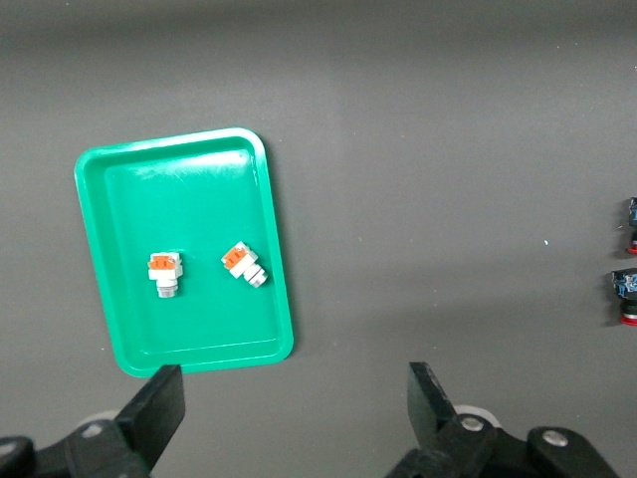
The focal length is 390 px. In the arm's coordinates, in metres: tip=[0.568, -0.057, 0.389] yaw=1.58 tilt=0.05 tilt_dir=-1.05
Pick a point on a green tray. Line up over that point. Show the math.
Green tray: pixel (189, 194)
Going straight down, the gripper lands at: (327, 255)
Offset right in the picture ≈ -0.195 m
Offset up in the picture ≈ 0.091 m
Picture right, in the arm's axes = (cos(yaw), sin(yaw)) = (cos(1.58), sin(1.58)) = (-0.009, 1.000)
Picture up, in the arm's axes = (-sin(yaw), cos(yaw)) = (-1.000, -0.009)
Move = offset right · picture right + offset up · picture up = -0.195 · (-0.009, 1.000) + 0.091 · (-1.000, -0.009) = (-0.089, -0.196) m
Goal = tip + move = (0.568, -0.057) + (-0.089, -0.196) = (0.479, -0.253) m
Length of the move = √((-0.089)² + (-0.196)²) = 0.215 m
Lined up before the move (within 0.02 m)? 0.215 ≥ 0.02, so no
